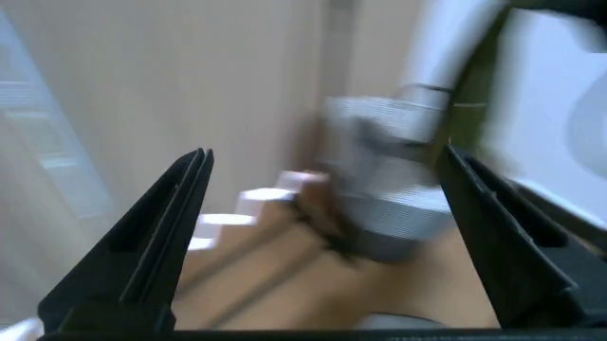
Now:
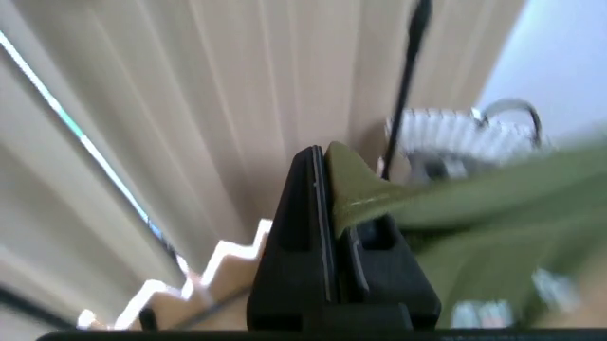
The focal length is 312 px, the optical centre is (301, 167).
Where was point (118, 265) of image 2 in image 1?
[52, 263]
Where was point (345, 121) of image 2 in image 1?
[285, 109]
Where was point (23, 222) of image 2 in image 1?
out of view
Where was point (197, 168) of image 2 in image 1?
[143, 148]
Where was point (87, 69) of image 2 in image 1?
[28, 30]
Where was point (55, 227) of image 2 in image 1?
out of view
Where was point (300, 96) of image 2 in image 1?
[242, 83]
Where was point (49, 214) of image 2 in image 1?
out of view
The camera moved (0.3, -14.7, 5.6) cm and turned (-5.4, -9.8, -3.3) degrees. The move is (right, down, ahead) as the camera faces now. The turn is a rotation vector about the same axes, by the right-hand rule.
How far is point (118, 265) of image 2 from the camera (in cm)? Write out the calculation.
Same point in image 1: (52, 263)
Lens distortion: small
With the camera's turn undone = (52, 263) rotated by (5.4, 9.8, 3.3) degrees = (130, 212)
Parallax in y = 212 - 265 = -53 px
Pixels from centre = 212 - 167 = 45 px
Depth = (focal length * move down - pixels from centre * move ahead) / parallax = (312 * (-14.7) - 45 * 5.6) / (-53) = (-4586.4 - 252) / (-53) = -4838.4 / (-53) = 91.3 cm
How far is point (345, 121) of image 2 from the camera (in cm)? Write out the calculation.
Same point in image 1: (285, 109)
Lens distortion: small
With the camera's turn undone = (285, 109) rotated by (5.4, 9.8, 3.3) degrees = (343, 78)
Parallax in y = 78 - 121 = -43 px
Pixels from centre = 78 - 167 = -89 px
Depth = (focal length * move down - pixels from centre * move ahead) / parallax = (312 * (-14.7) - (-89) * 5.6) / (-43) = (-4586.4 - (-498.4)) / (-43) = -4088 / (-43) = 95.1 cm
